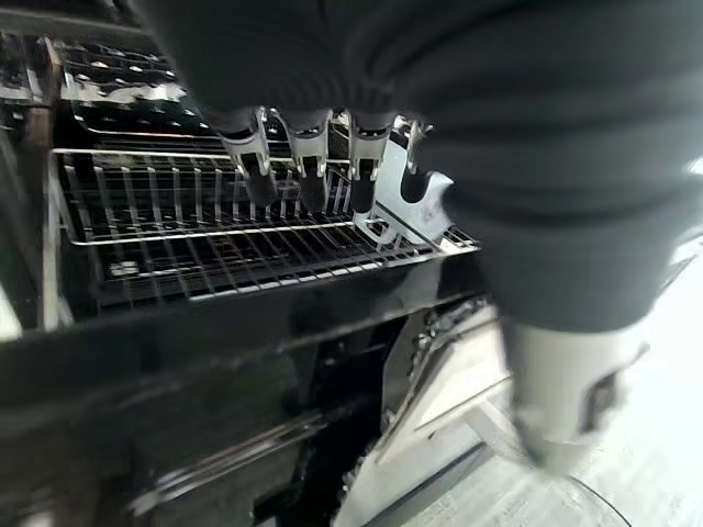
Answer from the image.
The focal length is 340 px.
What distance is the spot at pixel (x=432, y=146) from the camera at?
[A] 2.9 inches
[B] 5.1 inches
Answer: [A] 2.9 inches
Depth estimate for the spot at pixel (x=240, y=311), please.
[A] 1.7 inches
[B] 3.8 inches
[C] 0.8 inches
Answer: [B] 3.8 inches
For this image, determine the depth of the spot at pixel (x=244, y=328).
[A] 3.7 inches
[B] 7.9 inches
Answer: [A] 3.7 inches
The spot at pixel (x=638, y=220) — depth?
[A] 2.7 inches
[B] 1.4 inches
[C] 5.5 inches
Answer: [A] 2.7 inches
